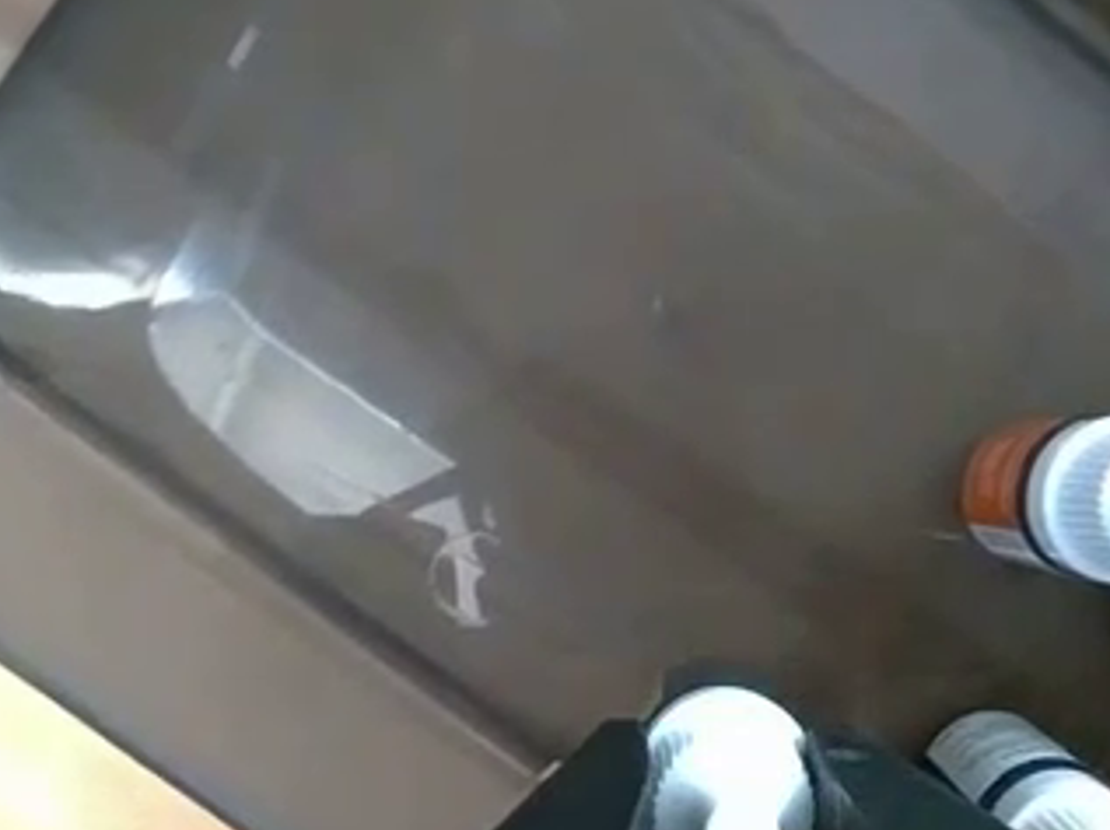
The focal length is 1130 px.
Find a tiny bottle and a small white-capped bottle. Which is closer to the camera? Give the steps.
Tiny bottle: at (1104, 499), depth ≈ 11.1 cm
Small white-capped bottle: at (996, 754), depth ≈ 13.9 cm
Comparison: 11.1 < 13.9
Closer: tiny bottle
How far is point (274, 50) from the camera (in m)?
0.147
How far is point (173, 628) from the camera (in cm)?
15.3
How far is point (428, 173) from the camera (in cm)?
14.8
